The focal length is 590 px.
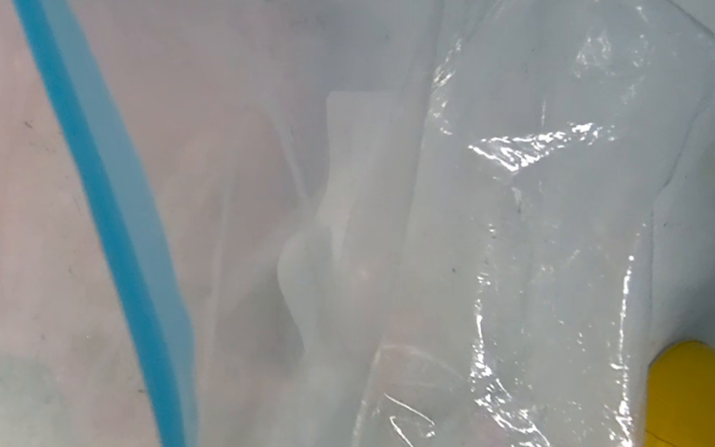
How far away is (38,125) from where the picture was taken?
0.187 metres

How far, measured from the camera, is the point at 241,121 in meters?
0.233

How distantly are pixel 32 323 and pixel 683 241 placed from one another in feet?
1.274

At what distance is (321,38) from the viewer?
24.9 centimetres

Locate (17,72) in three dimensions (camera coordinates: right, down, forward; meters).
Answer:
(-0.116, -0.048, 0.178)

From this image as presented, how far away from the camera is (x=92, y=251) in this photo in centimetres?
20.8

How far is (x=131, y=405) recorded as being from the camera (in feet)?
0.753

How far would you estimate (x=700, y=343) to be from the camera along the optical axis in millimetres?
471

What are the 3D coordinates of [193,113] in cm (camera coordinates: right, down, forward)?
(-6.3, -3.9, 22.0)

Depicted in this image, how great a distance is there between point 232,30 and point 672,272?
0.327 metres

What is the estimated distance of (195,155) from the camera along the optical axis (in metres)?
0.225

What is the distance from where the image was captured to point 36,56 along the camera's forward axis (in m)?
0.181
